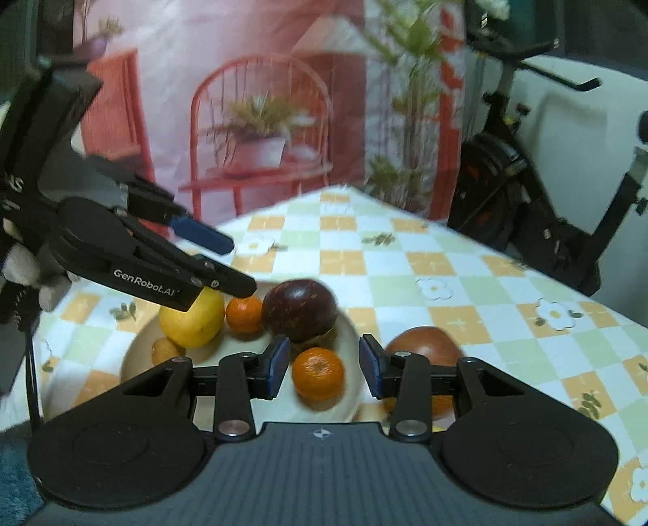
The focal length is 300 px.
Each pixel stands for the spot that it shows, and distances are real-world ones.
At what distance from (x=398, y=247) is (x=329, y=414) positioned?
0.257 meters

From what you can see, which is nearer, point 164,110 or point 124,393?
point 124,393

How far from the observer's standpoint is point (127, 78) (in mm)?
556

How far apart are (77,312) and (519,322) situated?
1.675ft

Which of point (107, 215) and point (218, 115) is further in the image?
point (218, 115)

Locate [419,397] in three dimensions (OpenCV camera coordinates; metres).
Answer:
(0.025, 0.033, 0.069)

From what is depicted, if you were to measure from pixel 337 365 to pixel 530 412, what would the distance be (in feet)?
0.505

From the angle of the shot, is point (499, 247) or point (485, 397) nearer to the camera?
point (485, 397)

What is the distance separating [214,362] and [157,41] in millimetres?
813

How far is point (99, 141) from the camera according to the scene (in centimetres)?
61.5

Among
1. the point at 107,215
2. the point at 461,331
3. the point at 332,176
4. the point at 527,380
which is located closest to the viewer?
the point at 107,215

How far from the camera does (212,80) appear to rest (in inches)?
25.73

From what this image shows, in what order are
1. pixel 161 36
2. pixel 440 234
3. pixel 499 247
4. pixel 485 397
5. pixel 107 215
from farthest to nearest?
1. pixel 499 247
2. pixel 161 36
3. pixel 440 234
4. pixel 107 215
5. pixel 485 397

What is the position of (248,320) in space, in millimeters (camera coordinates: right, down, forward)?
(-61, 45, 245)

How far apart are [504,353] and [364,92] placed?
2.719ft

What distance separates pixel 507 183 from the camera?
0.889 meters

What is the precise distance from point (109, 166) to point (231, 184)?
2.312 feet

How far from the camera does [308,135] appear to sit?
0.827 m

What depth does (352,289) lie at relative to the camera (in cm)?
31.9

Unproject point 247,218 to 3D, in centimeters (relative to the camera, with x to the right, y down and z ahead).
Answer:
(-12.2, -8.0, 47.7)

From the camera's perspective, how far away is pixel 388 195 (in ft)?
3.295

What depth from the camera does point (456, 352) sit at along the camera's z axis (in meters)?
0.171

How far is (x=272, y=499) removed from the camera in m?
0.037
